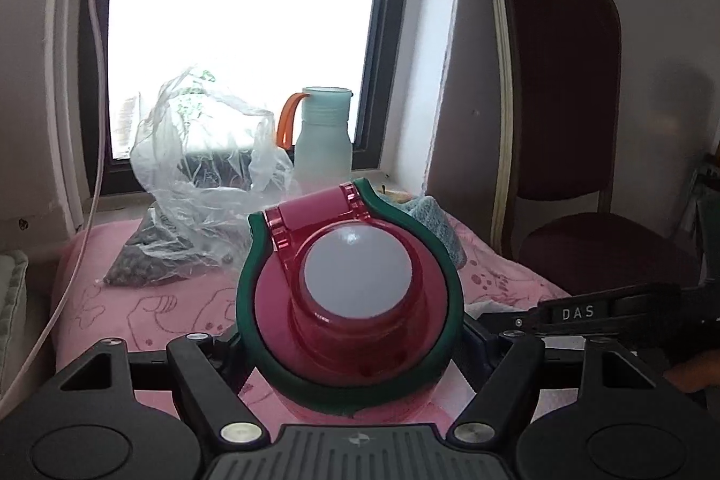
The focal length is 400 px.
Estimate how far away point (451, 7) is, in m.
0.504
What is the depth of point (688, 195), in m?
1.459
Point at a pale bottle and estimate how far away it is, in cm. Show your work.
Pixel: (325, 136)
Edges: (276, 140), (350, 140)
Size in pixels = 350 - 276 = 74 px
Actual size: about 8.0 cm
Depth = focal length * actual size / size in pixels = 400 * 8.0 / 74 = 43.2 cm
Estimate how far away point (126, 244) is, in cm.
36.2
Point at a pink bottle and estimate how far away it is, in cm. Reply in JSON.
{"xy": [349, 300], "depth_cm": 9.8}
